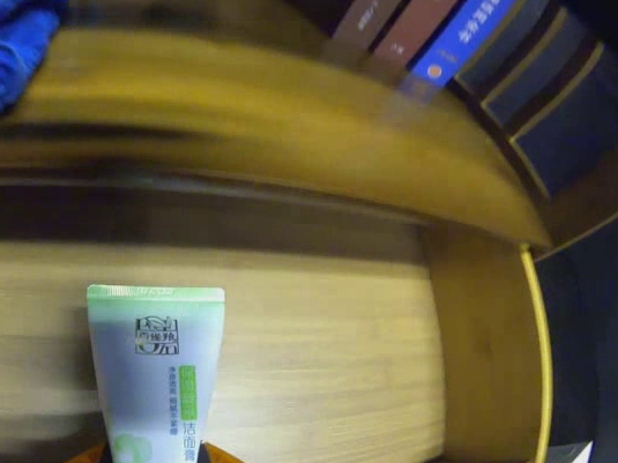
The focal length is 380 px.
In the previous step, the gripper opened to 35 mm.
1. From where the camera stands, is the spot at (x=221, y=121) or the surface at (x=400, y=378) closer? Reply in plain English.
Looks like the spot at (x=221, y=121).
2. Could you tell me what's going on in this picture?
A pale green and white tube with Chinese writing is in front of a wooden shelf, with books and something blue on the level above.
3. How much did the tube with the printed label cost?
I can't tell its price from the photo.
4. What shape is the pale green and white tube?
It has a flat, straight top edge and narrows toward the bottom.
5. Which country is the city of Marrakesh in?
Marrakesh is in Morocco.
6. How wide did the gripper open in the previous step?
It opened to 35 mm.
